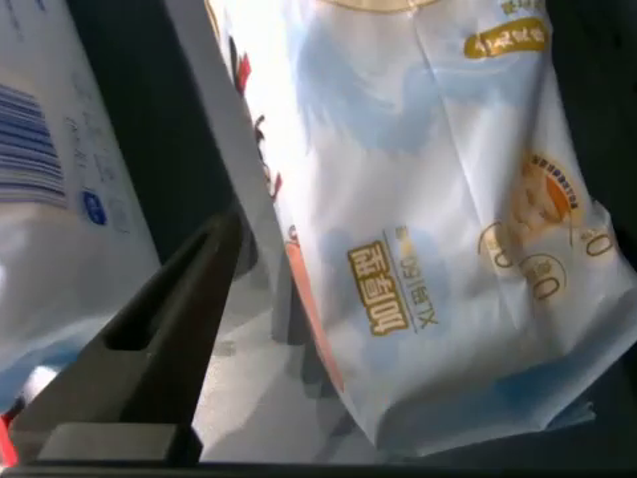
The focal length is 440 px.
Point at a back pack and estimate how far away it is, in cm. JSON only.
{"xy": [454, 227], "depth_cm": 8.4}
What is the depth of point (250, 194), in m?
0.18
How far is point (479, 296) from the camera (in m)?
0.09
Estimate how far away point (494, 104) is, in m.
0.09
